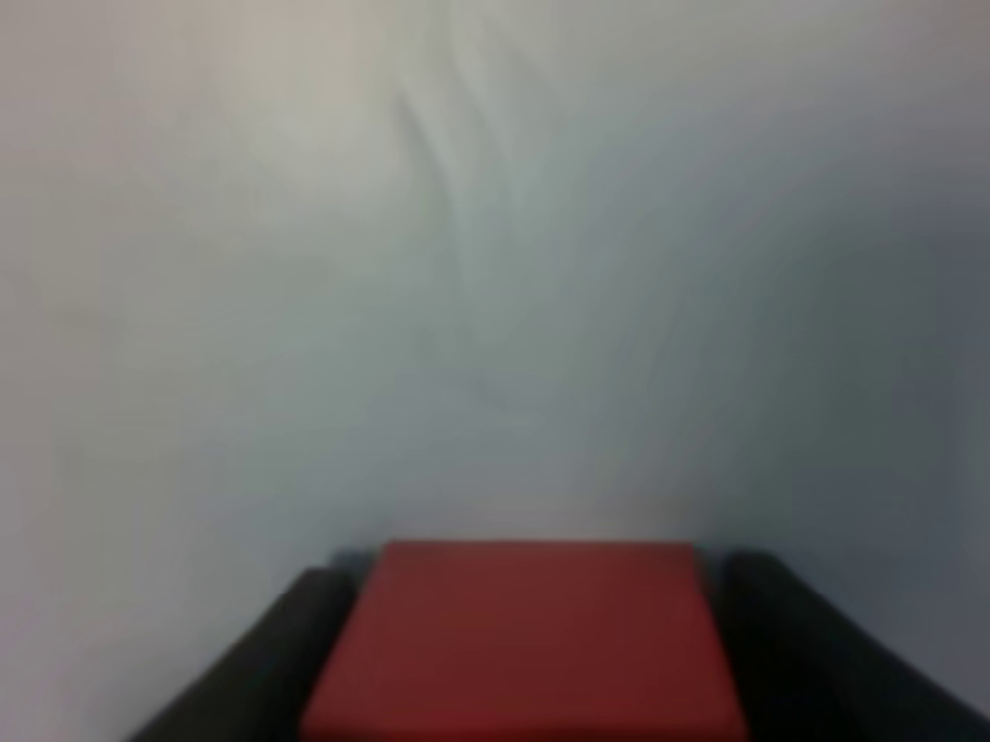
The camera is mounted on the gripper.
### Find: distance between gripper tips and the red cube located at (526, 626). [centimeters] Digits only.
1.5

